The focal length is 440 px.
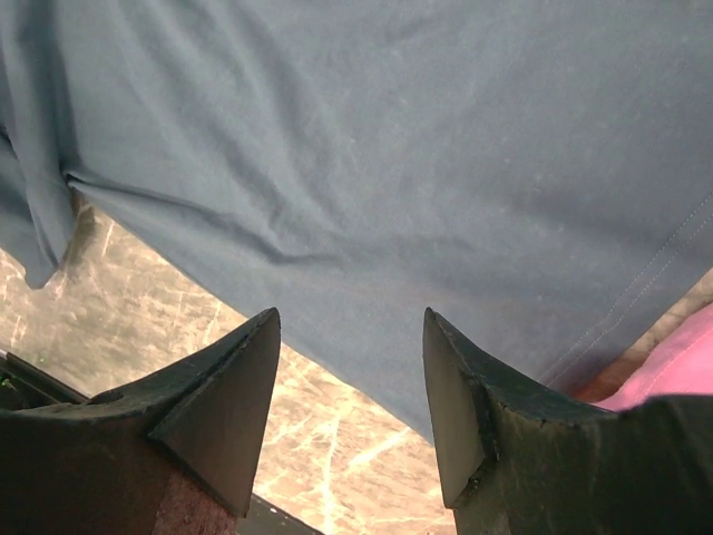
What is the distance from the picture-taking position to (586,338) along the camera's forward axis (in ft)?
0.753

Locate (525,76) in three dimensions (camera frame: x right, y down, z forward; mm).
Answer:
(70, -83, 191)

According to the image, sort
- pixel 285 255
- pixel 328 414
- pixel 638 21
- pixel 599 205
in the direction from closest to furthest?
pixel 638 21 → pixel 599 205 → pixel 285 255 → pixel 328 414

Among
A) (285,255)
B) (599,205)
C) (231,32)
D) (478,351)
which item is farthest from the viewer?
(285,255)

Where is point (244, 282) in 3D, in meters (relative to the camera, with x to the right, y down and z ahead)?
(-0.082, 0.012, 0.299)

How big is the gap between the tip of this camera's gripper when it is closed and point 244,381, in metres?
0.050

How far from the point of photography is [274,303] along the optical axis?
0.297m

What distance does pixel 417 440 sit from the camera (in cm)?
30.2

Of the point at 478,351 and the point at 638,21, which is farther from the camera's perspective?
the point at 638,21

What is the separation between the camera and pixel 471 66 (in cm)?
19.7

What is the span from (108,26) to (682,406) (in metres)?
0.320

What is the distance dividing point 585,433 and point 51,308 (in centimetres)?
47.0

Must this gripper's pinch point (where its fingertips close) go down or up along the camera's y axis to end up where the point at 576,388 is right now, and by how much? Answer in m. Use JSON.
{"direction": "down", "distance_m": 0.050}

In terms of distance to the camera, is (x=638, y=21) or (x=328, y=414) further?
(x=328, y=414)

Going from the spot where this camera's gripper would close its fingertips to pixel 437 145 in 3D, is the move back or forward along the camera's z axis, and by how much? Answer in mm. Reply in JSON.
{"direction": "forward", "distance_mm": 67}

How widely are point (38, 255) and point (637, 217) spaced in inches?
17.24

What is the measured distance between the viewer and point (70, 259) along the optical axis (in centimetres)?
35.8

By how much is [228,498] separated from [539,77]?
194mm

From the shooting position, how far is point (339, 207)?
0.250 m

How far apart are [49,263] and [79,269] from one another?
2.9cm

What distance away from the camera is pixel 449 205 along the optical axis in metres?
0.227

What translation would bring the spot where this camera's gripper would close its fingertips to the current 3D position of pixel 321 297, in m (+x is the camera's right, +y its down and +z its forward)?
(-0.023, 0.002, 0.131)

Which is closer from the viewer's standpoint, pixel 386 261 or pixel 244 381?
pixel 244 381

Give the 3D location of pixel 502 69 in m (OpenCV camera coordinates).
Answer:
(0.061, -0.087, 0.193)

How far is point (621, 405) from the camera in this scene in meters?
0.201

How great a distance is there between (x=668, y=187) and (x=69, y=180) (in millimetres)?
373

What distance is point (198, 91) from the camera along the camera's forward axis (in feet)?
0.823
